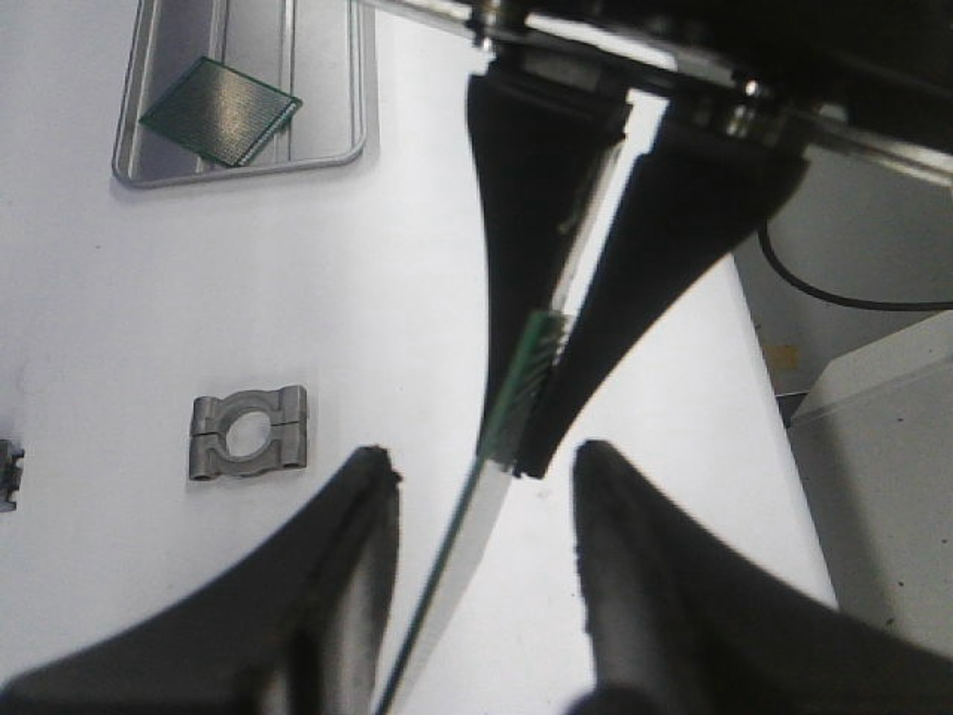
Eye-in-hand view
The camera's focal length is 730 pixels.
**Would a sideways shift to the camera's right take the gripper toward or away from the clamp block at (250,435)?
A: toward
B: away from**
B

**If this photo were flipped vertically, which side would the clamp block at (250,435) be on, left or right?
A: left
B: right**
A

